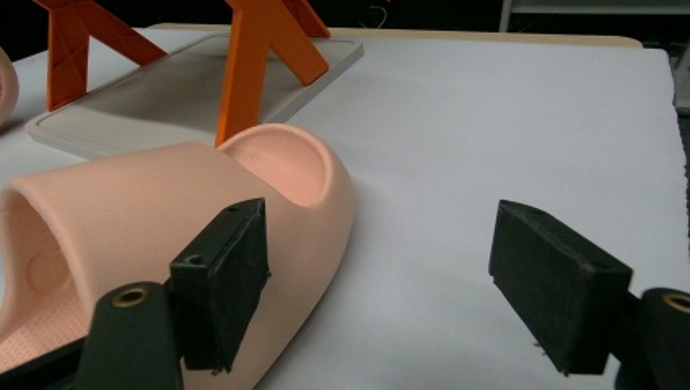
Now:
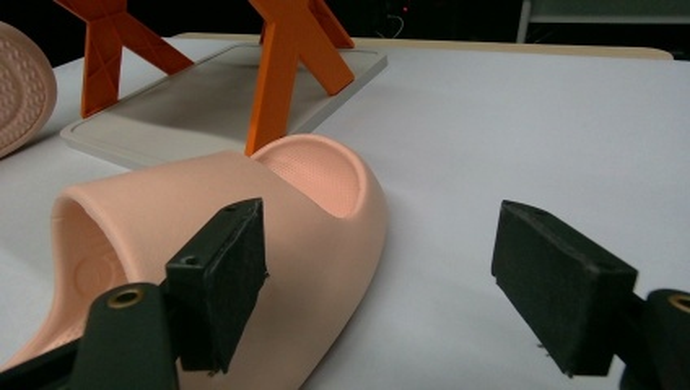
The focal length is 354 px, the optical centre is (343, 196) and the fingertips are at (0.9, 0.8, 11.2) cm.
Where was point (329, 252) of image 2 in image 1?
[293, 240]
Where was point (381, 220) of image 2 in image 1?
[348, 208]
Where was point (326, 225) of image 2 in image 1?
[289, 213]
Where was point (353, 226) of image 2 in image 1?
[318, 215]
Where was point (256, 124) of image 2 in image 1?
[225, 114]
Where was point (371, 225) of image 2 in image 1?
[337, 213]
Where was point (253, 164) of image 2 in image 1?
[215, 155]
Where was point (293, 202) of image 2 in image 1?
[255, 191]
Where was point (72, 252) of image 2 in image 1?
[24, 247]
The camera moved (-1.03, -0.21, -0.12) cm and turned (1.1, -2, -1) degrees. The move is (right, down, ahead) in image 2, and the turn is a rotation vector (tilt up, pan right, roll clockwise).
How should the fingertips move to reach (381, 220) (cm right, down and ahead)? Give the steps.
Match in image 1: (348, 208)
Lens distortion: small
Corrected for the turn = (348, 208) rotated by (-1.1, 2, 1) degrees = (360, 215)
Shift in x = 360 − 381 = -21 px
Pixels from centre = 360 − 343 = 17 px
Depth = (focal length × move right − pixels from centre × move ahead) / shift = (354 × (-1.03) − 17 × (-0.12)) / (-21) = (-364.62 − (-2.04)) / (-21) = -362.58 / (-21) = 17.3 cm
Right of the camera = (x − centre x) × depth / focal length = (381 − 343) × 17.3 / 354 = 1.9 cm
Down from the camera = (y − centre y) × depth / focal length = (220 − 196) × 17.3 / 354 = 1.2 cm
Offset = (right, down, depth) − fingertips = (1.9, 1.2, 17.3) − (0.9, 0.8, 11.2) = (1.0, 0.4, 6.1) cm
Would the fingertips close on that exact spot? no
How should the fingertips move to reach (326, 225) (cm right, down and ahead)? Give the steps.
Match in image 1: (289, 213)
Lens distortion: small
Corrected for the turn = (289, 213) rotated by (-1.1, 2, 1) degrees = (301, 219)
Shift in x = 301 − 326 = -25 px
Pixels from centre = 301 − 343 = -42 px
Depth = (focal length × move right − pixels from centre × move ahead) / shift = (354 × (-1.03) − (-42) × (-0.12)) / (-25) = (-364.62 − 5.04) / (-25) = -369.66 / (-25) = 14.8 cm
Right of the camera = (x − centre x) × depth / focal length = (326 − 343) × 14.8 / 354 = -0.7 cm
Down from the camera = (y − centre y) × depth / focal length = (225 − 196) × 14.8 / 354 = 1.2 cm
Offset = (right, down, depth) − fingertips = (-0.7, 1.2, 14.8) − (0.9, 0.8, 11.2) = (-1.6, 0.4, 3.6) cm
Would the fingertips close on that exact spot? no
